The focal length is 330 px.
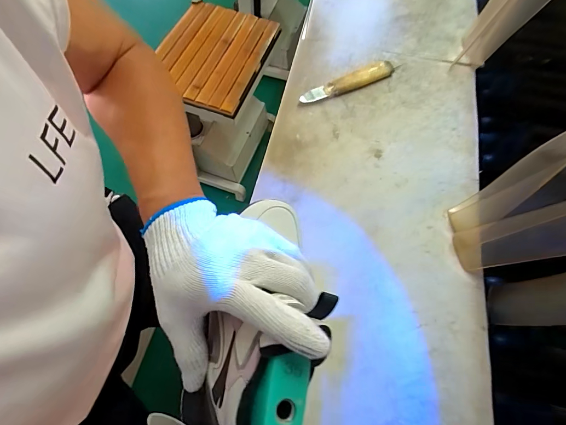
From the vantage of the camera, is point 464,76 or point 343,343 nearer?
point 343,343

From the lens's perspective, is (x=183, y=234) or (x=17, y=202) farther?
(x=183, y=234)

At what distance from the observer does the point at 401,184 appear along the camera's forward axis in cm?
44.2

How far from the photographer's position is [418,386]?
338mm

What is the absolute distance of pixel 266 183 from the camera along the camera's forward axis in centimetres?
43.3

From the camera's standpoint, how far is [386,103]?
0.506m

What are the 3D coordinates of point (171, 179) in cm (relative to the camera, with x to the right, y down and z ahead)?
(-10.8, -3.2, 31.6)

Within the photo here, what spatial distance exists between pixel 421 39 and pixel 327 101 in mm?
237

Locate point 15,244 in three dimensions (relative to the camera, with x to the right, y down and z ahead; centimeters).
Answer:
(-16.4, 2.0, 20.0)

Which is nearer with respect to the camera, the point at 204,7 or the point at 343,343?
the point at 343,343

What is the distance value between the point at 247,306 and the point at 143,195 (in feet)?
0.516

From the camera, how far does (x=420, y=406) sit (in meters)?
0.331

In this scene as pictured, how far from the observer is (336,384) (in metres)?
0.339

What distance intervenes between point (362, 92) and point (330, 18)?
7.35 inches

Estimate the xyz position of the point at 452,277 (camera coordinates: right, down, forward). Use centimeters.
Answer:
(20.1, 7.7, 38.7)

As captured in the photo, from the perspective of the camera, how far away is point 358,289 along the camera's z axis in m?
0.378

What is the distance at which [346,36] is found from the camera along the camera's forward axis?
21.35 inches

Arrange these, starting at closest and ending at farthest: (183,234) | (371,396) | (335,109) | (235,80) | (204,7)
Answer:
(183,234) < (371,396) < (335,109) < (235,80) < (204,7)

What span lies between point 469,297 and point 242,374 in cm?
28.3

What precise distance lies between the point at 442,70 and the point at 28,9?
21.42 inches

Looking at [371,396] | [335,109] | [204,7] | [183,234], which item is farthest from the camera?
[204,7]

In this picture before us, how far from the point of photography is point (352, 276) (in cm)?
38.6

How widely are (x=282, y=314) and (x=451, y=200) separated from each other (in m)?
0.326
